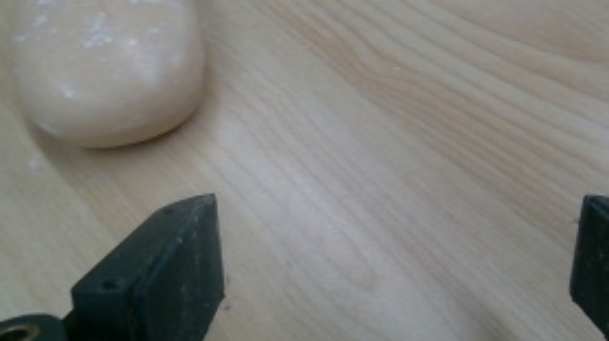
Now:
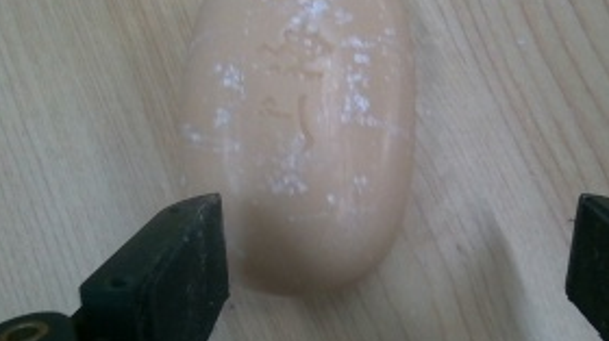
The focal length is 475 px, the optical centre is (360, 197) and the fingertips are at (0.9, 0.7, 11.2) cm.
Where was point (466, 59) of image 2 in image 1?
out of view
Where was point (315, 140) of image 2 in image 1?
[113, 14]
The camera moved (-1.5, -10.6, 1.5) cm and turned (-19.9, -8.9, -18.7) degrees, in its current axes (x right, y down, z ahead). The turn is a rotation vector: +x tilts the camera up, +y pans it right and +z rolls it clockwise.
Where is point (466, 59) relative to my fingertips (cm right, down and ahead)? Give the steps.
In image 1: out of view, so can't triangulate
Estimated depth ≈ 13.7 cm
Right of the camera = (x − centre x) × depth ÷ focal length = (466 − 360) × 13.7 ÷ 475 = 3.1 cm
Down from the camera = (y − centre y) × depth ÷ focal length = (59 − 197) × 13.7 ÷ 475 = -4.0 cm
Offset = (right, down, depth) − fingertips = (3.1, -4.0, 13.7) − (0.9, 0.7, 11.2) = (2.2, -4.7, 2.5) cm
Would closing now pinch that exact spot? no
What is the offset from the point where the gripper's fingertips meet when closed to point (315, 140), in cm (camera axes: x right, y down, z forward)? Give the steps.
In image 1: (113, 14)
Lens distortion: small
With the camera's turn undone = (113, 14) rotated by (19.9, 8.9, 18.7) degrees = (263, -271)
Shift in y = -271 − 140 = -411 px
Pixels from centre = -271 − 197 = -468 px
Depth = (focal length × move down − pixels from centre × move ahead) ÷ shift = (475 × (-10.6) − (-468) × 1.5) ÷ (-411) = (-5035 − (-702)) ÷ (-411) = -4333 ÷ (-411) = 10.5 cm
Right of the camera = (x − centre x) × depth ÷ focal length = (315 − 360) × 10.5 ÷ 475 = -1.0 cm
Down from the camera = (y − centre y) × depth ÷ focal length = (140 − 197) × 10.5 ÷ 475 = -1.3 cm
Offset = (right, down, depth) − fingertips = (-1.0, -1.3, 10.5) − (0.9, 0.7, 11.2) = (-1.9, -2.0, -0.7) cm
Would closing now pinch that exact spot? no
